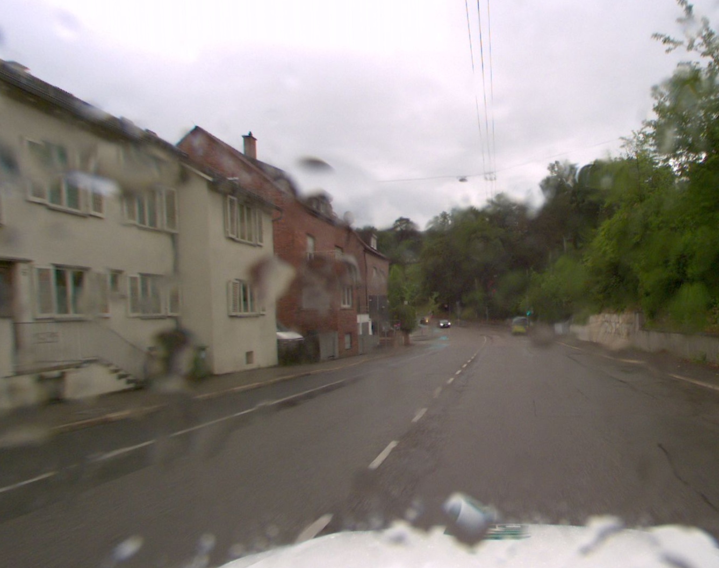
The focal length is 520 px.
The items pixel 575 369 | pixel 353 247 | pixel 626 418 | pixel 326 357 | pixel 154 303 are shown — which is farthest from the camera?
pixel 353 247

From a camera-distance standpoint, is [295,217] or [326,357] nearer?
[326,357]

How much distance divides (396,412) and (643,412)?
14.4 feet

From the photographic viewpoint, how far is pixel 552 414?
8498mm

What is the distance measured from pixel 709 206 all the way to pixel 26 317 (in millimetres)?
18182

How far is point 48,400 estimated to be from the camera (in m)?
12.3

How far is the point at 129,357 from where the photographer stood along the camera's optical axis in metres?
16.6

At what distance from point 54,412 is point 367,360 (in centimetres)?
1793

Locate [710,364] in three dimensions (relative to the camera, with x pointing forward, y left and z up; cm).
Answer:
(1495, -1154, -255)

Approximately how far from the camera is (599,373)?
15497mm

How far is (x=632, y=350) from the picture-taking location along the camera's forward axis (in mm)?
25170

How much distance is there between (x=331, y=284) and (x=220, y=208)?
1064 cm

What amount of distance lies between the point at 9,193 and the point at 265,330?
1012 cm

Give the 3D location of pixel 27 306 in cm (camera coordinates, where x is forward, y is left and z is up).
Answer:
(1353, 703, -56)

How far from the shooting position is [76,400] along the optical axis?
12401mm

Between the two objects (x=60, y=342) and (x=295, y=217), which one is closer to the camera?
(x=60, y=342)

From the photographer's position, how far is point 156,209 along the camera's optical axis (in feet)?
60.4

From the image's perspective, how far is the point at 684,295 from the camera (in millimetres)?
18516

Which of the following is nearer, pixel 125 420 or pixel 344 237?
pixel 125 420

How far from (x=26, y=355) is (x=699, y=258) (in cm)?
1926

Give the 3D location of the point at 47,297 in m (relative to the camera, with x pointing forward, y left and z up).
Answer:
(14.15, 6.95, -0.40)

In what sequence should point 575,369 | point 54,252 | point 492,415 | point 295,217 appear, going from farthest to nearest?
point 295,217 → point 575,369 → point 54,252 → point 492,415

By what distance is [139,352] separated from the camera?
672 inches
